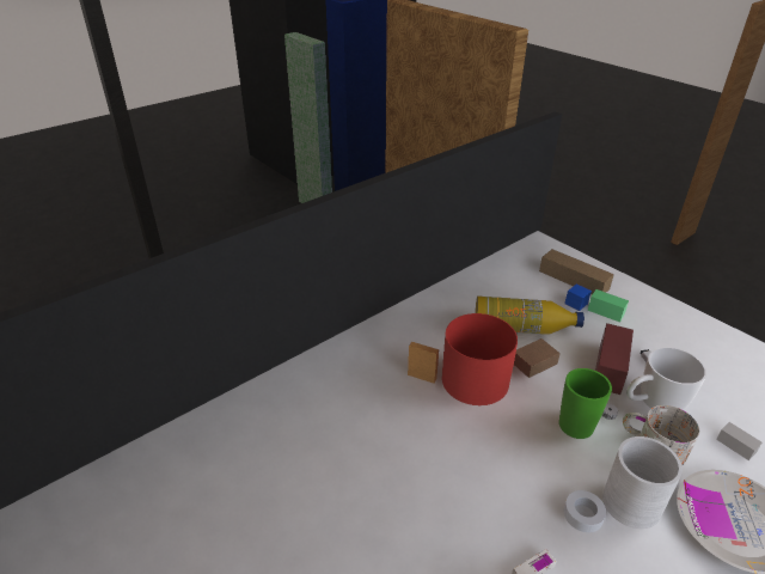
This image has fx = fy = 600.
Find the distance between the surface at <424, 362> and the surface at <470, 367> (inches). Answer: 3.9 in.
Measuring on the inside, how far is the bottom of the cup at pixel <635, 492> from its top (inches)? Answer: 3.8 in.
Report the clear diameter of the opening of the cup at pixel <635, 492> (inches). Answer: 2.9 in.
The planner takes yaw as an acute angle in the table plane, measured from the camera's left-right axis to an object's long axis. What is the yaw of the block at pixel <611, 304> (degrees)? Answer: 35 degrees.
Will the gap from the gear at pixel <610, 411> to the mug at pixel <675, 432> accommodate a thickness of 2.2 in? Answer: Nope.
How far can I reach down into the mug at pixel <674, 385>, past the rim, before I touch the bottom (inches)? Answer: 3.0 in.
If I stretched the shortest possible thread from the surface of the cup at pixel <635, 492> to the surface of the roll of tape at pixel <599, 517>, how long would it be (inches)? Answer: 0.4 in.
